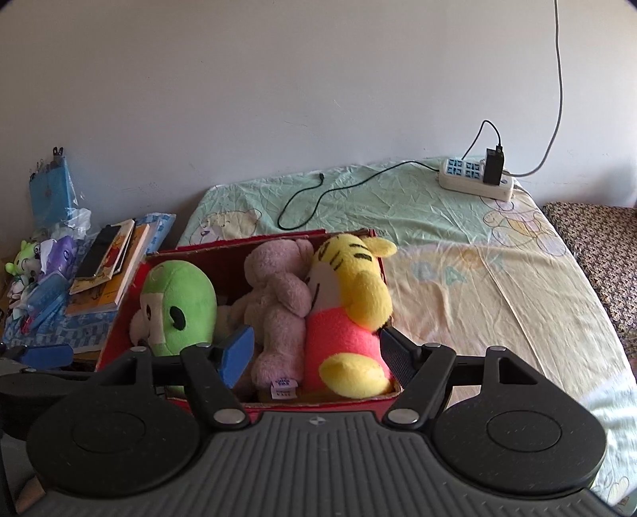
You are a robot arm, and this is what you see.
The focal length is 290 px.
Work out how far the black charger @ column 494, row 165 is from the camera's viewpoint.
A: 31.0 cm B: 49.8 cm
B

i need the depth for the spot at pixel column 494, row 310
A: 18.4 cm B: 36.3 cm
B

Which is at a greater distance from the camera, the bed @ column 478, row 278 or the white power strip @ column 474, row 181?
A: the white power strip B: the bed
A

Depth check: is the spot at pixel column 76, row 204 in front of the spot at pixel column 68, row 336 from the camera's point of view?
A: No B: Yes
A

How far is the spot at pixel column 455, row 191 from where the picture was taken?
A: 57.7 cm B: 101.5 cm C: 314.3 cm D: 178.6 cm
A

how far between the black charger @ column 494, row 165 and the spot at pixel column 141, row 119
A: 80.1 cm B: 45.3 cm C: 25.6 cm D: 141.7 cm
A

Compute the depth of the spot at pixel column 80, row 279 in camera coordinates.
A: 178.3 cm B: 49.4 cm C: 75.8 cm D: 116.2 cm
B

If I drew a straight line from the white power strip @ column 474, row 181 to the bed @ column 478, row 278, how long would it be?
A: 9.7 cm B: 15.5 cm C: 6.0 cm D: 24.9 cm
D

